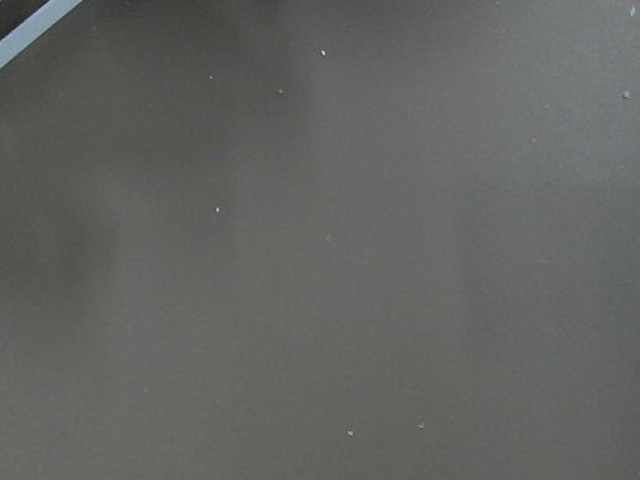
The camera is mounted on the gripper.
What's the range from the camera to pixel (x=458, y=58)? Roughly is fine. The depth is 36 cm.
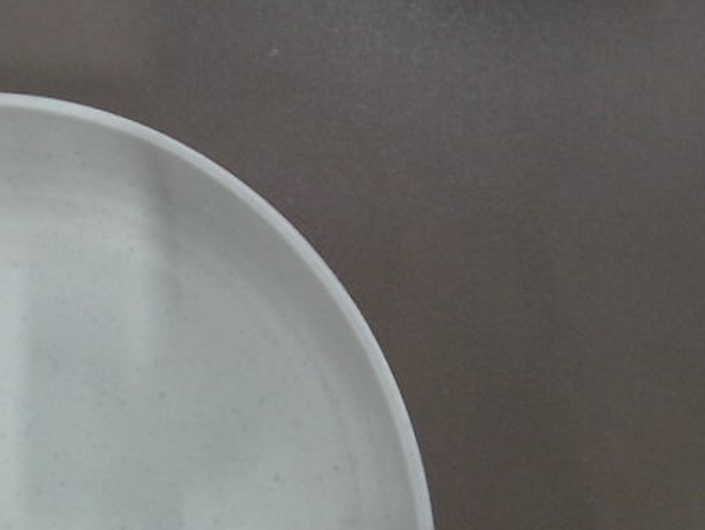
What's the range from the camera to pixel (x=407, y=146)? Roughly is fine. The depth is 18 cm.
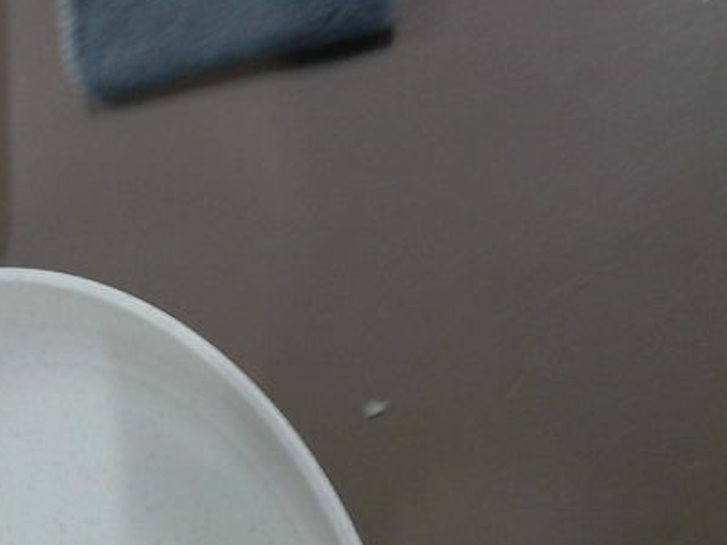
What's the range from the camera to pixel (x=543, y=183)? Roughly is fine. The depth is 26 cm.
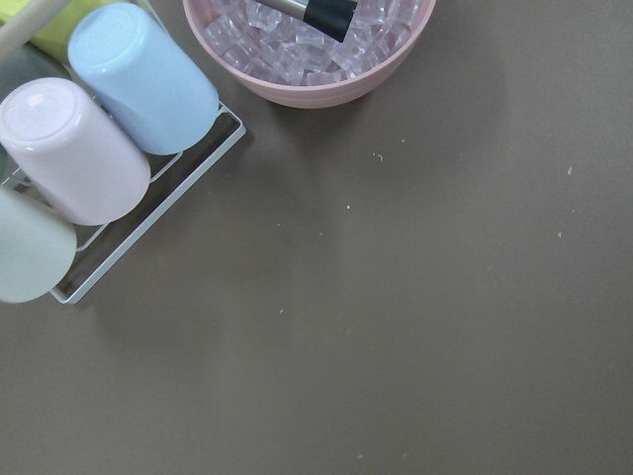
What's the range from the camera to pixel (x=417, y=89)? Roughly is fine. The depth is 42 cm.
